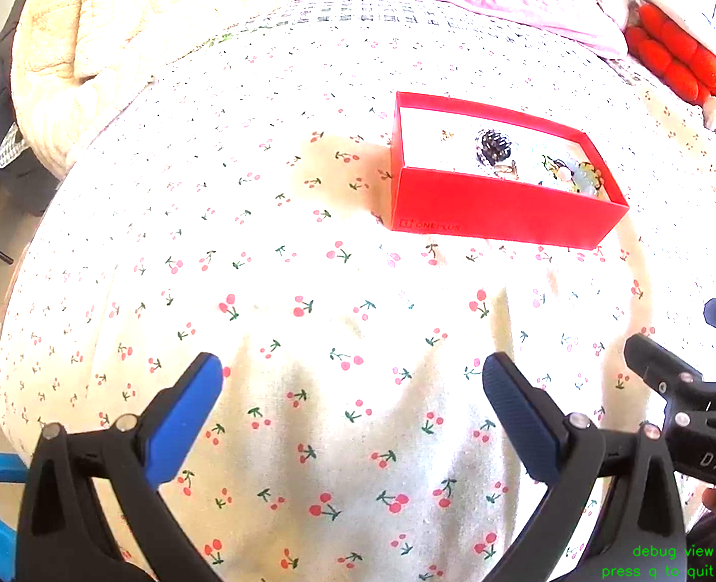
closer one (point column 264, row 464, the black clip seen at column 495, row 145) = point column 264, row 464
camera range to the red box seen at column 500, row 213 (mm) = 180
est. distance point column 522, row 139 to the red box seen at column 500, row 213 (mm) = 80
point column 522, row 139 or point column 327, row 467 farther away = point column 522, row 139
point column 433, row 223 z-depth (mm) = 197
